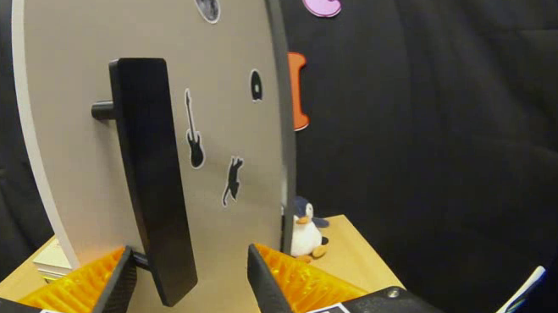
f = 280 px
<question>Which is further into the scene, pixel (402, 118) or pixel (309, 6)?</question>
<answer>pixel (402, 118)</answer>
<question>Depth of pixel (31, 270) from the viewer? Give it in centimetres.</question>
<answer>50.3 cm</answer>
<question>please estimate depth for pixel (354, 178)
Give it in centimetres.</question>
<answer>97.2 cm</answer>
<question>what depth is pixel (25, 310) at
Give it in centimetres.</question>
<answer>4.8 cm</answer>
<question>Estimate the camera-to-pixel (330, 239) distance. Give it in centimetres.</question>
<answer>79.7 cm</answer>
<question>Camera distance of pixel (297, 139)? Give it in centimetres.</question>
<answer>89.6 cm</answer>
